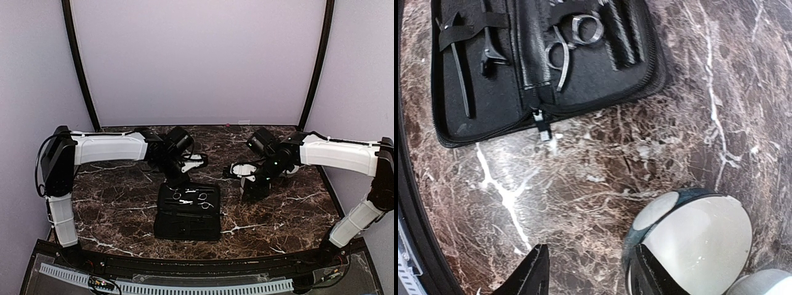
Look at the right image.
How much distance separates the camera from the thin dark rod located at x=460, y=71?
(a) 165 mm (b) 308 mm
(a) 165 mm
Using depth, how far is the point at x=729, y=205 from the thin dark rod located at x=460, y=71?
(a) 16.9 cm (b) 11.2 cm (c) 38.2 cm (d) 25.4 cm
(d) 25.4 cm
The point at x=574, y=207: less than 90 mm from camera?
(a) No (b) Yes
(a) No
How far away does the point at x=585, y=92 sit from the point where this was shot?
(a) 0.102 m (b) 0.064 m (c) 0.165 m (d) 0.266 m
(c) 0.165 m
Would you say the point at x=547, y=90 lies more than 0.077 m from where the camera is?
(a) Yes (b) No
(a) Yes
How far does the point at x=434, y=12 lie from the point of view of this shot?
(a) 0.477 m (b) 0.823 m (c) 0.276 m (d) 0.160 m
(d) 0.160 m
